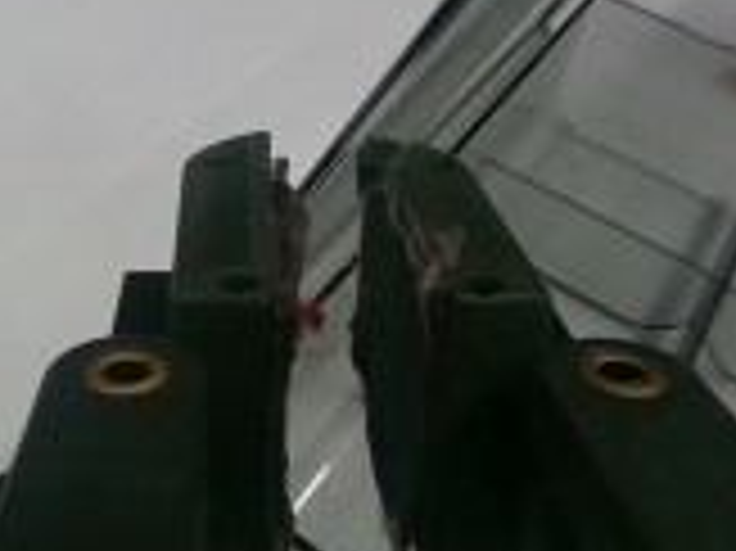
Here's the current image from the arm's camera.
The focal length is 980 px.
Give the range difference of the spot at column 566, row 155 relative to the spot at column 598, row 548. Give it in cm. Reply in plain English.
It's 22.0 cm farther away.
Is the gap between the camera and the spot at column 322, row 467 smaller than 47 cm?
yes
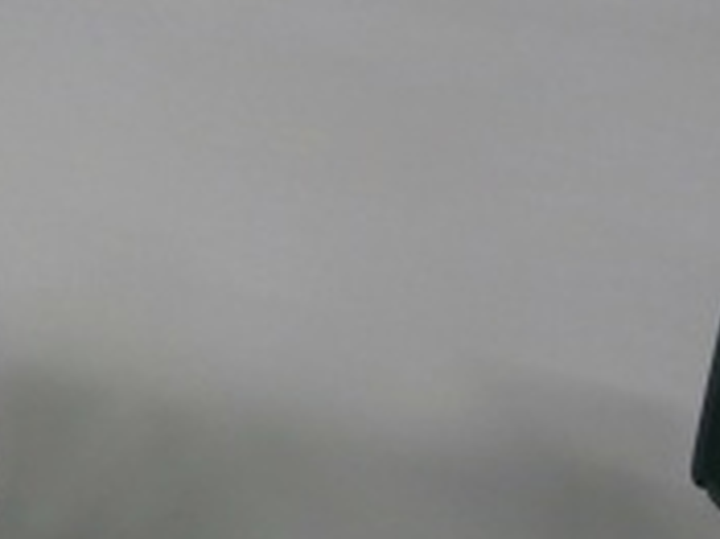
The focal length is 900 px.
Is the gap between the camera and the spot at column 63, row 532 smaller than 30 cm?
yes
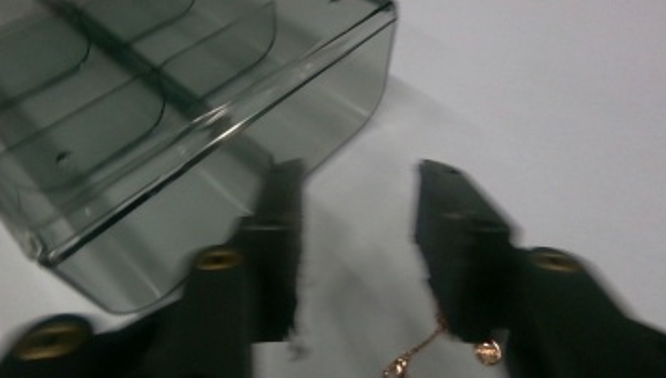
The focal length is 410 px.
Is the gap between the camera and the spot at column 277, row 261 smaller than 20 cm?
yes
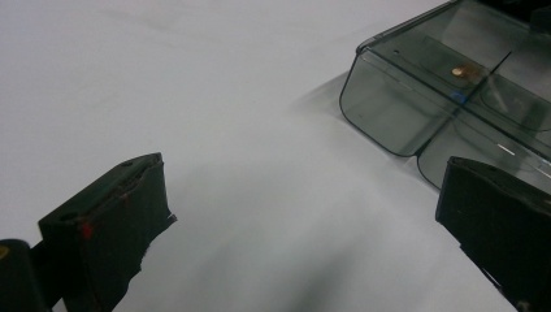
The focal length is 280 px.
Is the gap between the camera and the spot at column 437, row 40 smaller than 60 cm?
yes
